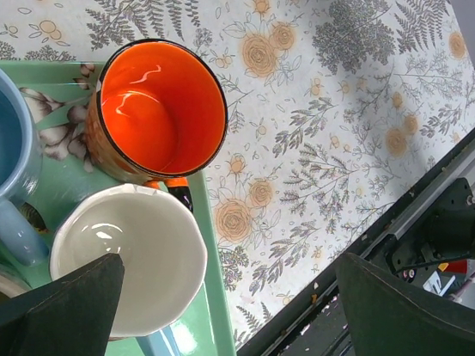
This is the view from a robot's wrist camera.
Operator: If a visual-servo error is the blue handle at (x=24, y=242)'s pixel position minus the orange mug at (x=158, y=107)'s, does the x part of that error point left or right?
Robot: left
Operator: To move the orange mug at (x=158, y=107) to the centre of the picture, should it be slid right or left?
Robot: right
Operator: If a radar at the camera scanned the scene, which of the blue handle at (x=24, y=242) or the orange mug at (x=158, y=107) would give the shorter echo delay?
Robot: the blue handle
